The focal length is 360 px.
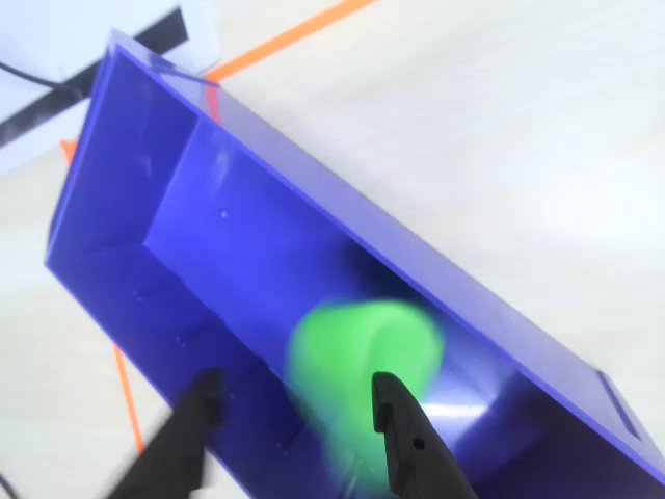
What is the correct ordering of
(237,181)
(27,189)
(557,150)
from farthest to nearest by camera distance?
1. (27,189)
2. (237,181)
3. (557,150)

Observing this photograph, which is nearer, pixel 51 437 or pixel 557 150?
pixel 557 150

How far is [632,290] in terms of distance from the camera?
0.133 m

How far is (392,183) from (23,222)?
0.899 feet

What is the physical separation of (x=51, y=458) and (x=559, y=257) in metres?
0.389

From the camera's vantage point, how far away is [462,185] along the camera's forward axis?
6.01 inches

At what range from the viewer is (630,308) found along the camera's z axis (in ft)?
0.437

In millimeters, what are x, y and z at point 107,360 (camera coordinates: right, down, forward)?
(-144, 64, 266)

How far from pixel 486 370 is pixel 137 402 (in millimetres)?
223

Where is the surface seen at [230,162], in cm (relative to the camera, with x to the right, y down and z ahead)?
(-4.0, -6.0, 19.6)

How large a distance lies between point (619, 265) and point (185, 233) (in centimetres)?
20.6

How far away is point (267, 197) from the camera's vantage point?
18.9 cm

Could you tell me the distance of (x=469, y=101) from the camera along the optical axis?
14.9 cm

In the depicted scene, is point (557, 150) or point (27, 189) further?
point (27, 189)

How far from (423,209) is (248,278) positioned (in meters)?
0.097

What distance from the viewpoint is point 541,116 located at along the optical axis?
14.0cm

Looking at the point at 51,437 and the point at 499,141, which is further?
the point at 51,437

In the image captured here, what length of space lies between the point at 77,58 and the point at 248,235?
0.158 metres

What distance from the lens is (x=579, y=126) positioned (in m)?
0.135

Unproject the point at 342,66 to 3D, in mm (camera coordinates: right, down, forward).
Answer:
(18, -98, 170)

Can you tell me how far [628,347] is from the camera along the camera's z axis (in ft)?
0.439

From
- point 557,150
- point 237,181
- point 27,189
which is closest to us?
point 557,150

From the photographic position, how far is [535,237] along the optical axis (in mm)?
144
